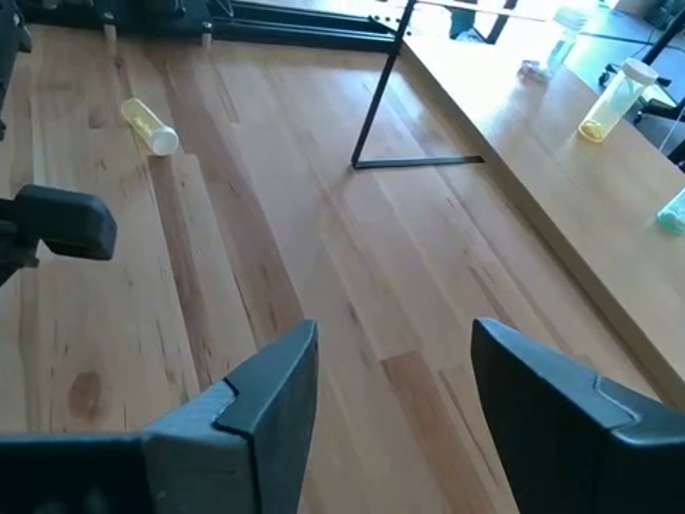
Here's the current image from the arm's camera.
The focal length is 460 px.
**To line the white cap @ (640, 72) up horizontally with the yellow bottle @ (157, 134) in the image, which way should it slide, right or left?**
left

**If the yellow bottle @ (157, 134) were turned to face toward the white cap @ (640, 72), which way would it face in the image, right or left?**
right

